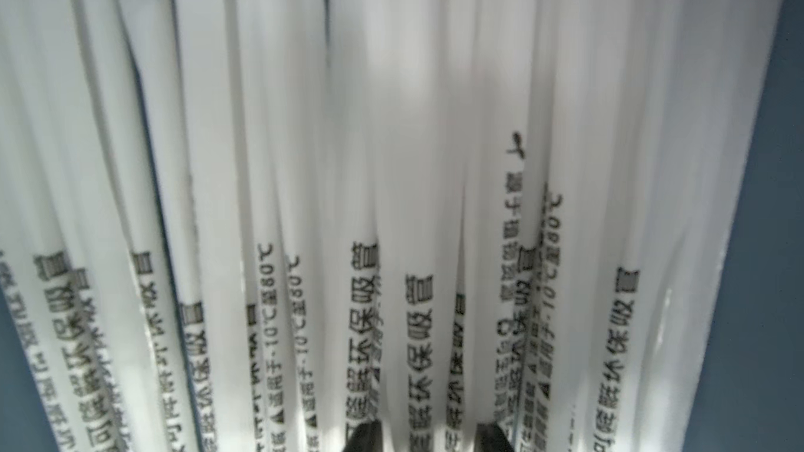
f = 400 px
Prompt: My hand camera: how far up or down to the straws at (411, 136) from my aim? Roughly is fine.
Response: Up by 7 cm.

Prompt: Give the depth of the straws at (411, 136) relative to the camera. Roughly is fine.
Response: 8 cm.

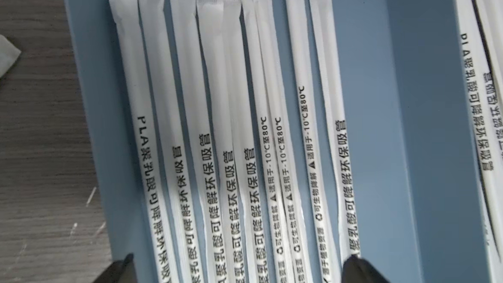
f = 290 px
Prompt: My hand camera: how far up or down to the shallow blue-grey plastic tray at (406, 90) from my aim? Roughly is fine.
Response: Up by 2 cm.

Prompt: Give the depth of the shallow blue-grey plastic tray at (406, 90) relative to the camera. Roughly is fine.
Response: 18 cm.

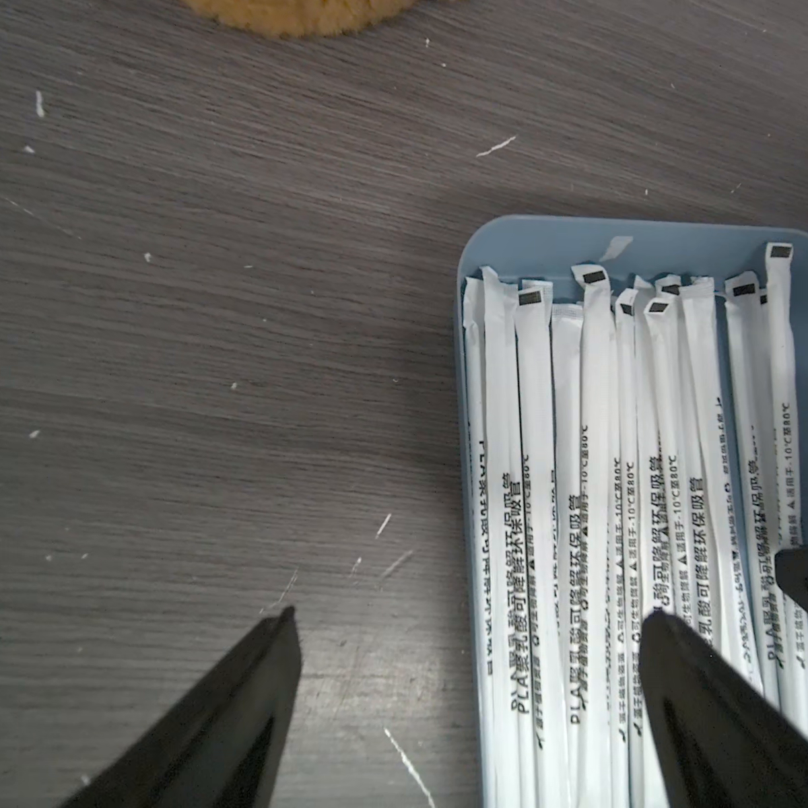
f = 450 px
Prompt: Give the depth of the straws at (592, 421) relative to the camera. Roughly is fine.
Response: 21 cm.

